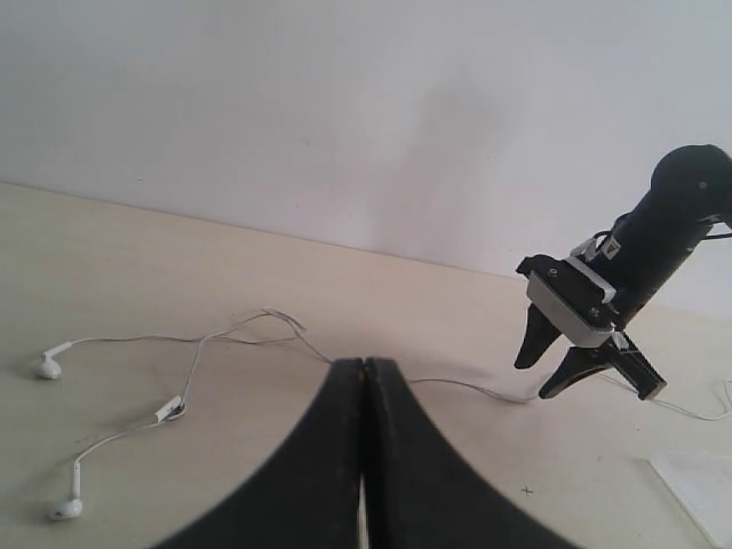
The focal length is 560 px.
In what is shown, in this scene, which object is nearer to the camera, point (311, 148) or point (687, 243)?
point (687, 243)

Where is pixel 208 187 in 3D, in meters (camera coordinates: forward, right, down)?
(0.672, -0.185, -0.074)

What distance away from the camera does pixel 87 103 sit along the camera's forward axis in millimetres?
601

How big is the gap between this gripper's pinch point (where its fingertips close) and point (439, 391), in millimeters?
420

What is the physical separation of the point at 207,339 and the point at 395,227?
33.7 centimetres

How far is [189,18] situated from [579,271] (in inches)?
17.81

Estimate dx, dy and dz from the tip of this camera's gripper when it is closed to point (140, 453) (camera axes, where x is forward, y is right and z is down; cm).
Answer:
(24.3, -14.5, 9.9)

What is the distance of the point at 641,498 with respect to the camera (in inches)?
18.61

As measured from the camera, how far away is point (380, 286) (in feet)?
2.229

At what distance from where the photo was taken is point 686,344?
80.6 centimetres

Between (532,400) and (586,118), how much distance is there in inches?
15.44

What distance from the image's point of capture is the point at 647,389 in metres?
0.422

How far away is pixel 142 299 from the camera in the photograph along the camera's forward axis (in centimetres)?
51.1

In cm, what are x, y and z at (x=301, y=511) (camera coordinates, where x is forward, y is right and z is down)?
(6.5, -0.7, 3.0)

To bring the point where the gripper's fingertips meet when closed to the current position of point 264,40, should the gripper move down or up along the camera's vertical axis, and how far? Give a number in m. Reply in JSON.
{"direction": "up", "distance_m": 0.255}

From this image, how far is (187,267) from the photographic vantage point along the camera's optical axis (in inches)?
22.98

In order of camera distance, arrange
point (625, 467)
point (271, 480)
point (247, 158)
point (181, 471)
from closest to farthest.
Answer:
point (271, 480) < point (181, 471) < point (625, 467) < point (247, 158)

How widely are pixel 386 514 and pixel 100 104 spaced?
0.633 m

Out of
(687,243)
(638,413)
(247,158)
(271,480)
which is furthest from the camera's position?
(247,158)

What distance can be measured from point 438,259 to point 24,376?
53.1 cm

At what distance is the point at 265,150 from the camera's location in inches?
26.20

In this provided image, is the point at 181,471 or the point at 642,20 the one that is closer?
the point at 181,471

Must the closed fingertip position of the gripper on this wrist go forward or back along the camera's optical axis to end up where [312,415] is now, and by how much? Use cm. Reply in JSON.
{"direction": "back", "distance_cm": 2.9}

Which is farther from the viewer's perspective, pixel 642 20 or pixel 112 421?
pixel 642 20

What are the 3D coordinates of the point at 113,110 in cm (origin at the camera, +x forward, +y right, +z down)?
(61.0, -26.9, -14.9)

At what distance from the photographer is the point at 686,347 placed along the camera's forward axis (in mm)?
802
